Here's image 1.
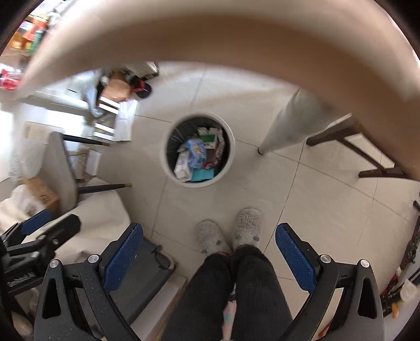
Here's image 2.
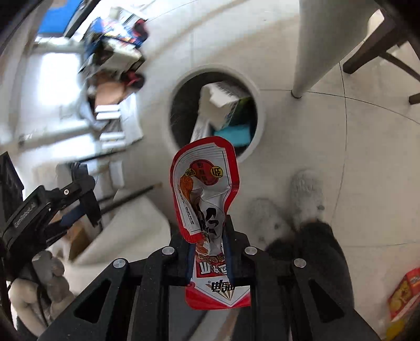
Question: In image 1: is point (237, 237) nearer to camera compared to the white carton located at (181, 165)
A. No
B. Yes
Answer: A

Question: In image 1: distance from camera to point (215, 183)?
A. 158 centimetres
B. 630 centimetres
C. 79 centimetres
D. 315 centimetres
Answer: C

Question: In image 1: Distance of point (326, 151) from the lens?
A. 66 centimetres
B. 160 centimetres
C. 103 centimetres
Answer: A

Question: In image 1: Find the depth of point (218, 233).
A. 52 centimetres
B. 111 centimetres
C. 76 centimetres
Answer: C

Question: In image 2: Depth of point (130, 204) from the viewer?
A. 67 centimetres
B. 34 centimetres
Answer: A

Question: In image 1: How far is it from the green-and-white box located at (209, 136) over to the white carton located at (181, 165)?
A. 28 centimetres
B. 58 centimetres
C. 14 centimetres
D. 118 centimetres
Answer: C

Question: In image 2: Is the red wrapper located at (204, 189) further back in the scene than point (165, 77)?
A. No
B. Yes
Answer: A

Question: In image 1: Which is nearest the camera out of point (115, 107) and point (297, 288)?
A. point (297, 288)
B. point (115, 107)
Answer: A

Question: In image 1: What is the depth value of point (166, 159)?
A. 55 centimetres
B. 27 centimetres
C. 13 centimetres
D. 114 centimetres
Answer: A

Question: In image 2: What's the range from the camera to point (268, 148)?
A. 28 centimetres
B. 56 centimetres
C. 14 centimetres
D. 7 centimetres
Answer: B

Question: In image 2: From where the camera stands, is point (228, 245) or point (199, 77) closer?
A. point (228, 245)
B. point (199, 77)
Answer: A

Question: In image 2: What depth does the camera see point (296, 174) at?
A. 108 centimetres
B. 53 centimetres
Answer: B

